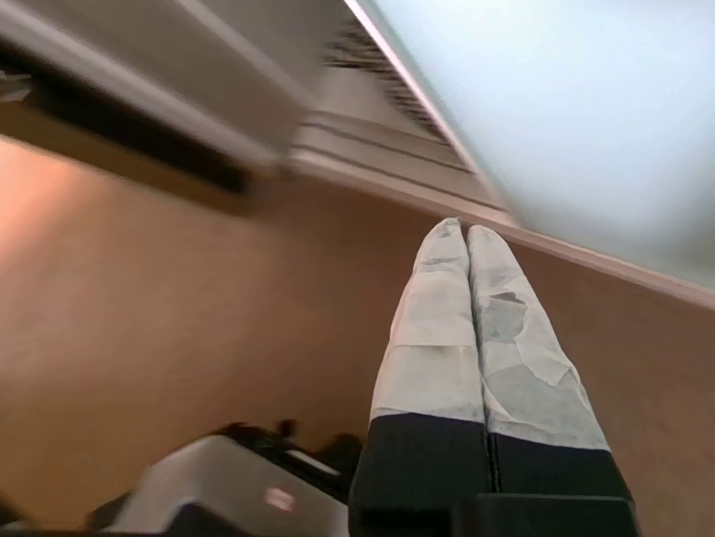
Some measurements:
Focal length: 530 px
The distance from the camera to the point at x=544, y=5 is 277 mm.
The difference in camera distance, the point at x=300, y=252 minus the point at x=337, y=472, is 286 mm.
The point at x=508, y=166 has a depth from the camera of 547 mm.
Checking the point at x=408, y=168 against the point at x=441, y=62, the farther from the camera turns out to be the point at x=408, y=168.
The straight-line distance between the point at x=441, y=62 and the point at x=408, y=168 is 498 mm.
The range from the camera to the point at x=390, y=192 is 915 mm.
